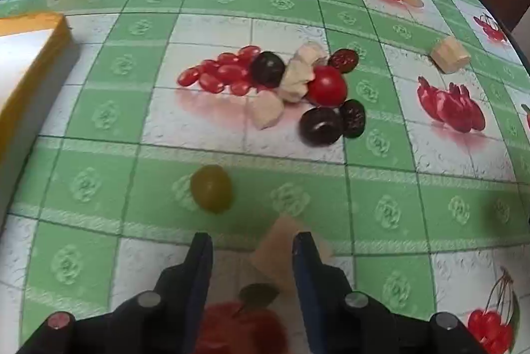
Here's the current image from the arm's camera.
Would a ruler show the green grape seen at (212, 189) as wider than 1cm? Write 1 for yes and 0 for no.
1

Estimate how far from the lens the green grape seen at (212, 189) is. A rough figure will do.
16cm.

